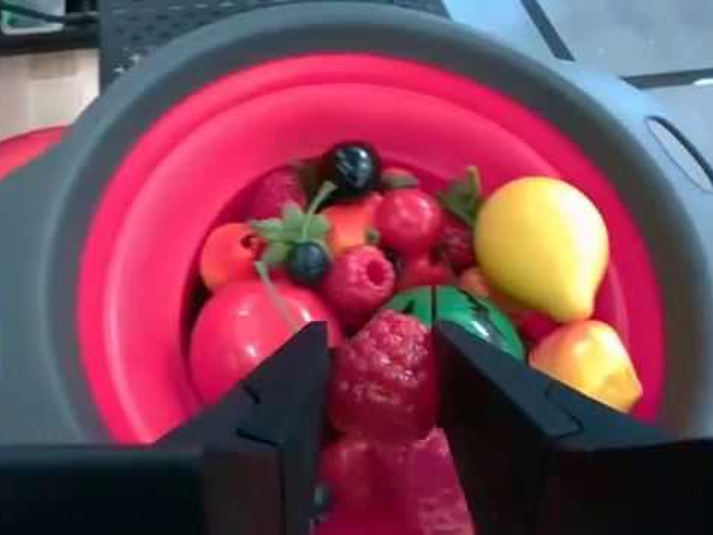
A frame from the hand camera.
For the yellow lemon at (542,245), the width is 4 centimetres.
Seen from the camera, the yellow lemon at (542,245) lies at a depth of 15 centimetres.
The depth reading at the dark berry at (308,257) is 17 centimetres.
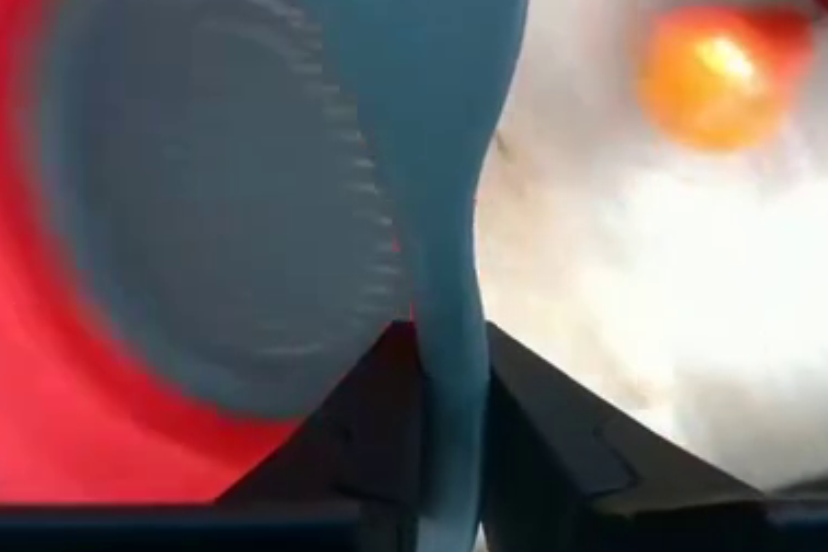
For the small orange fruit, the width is 3 centimetres.
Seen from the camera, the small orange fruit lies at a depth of 14 centimetres.
